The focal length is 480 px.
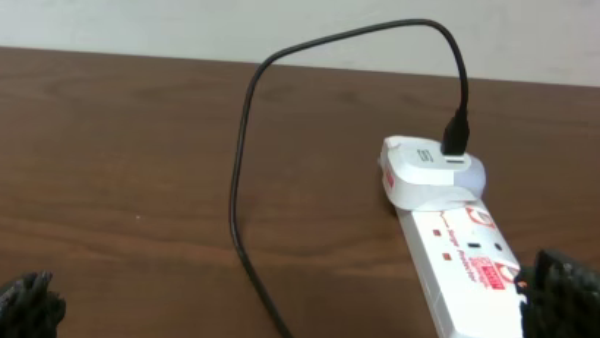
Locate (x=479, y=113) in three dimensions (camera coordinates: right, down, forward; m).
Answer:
(0.199, -0.063, 0.537)

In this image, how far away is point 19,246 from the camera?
0.315m

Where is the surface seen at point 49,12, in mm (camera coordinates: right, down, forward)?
(-307, -191, 550)

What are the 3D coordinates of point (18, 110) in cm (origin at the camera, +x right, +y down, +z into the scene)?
(-28.1, -5.8, 45.3)

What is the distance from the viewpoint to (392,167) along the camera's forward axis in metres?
0.348

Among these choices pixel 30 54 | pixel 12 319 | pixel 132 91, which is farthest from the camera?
pixel 30 54

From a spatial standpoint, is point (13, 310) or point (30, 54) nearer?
point (13, 310)

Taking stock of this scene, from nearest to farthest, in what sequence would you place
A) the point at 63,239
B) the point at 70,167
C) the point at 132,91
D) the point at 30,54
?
the point at 63,239
the point at 70,167
the point at 132,91
the point at 30,54

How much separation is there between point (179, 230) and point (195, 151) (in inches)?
4.02

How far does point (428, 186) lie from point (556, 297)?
0.251 meters

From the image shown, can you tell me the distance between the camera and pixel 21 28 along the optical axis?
0.559 meters

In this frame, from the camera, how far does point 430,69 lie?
62.5 cm

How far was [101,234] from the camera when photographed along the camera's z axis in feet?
1.087

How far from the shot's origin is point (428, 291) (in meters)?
0.310

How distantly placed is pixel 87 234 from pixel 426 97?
39.6 cm

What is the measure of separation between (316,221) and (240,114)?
0.563 feet

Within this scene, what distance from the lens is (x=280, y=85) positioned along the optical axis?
550mm

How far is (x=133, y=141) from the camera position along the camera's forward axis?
42.9 cm

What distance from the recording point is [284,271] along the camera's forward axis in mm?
322

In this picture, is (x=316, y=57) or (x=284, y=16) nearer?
(x=284, y=16)

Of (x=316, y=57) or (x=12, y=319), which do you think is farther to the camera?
(x=316, y=57)

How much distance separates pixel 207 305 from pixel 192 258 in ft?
0.131

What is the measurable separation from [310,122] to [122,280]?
251 mm
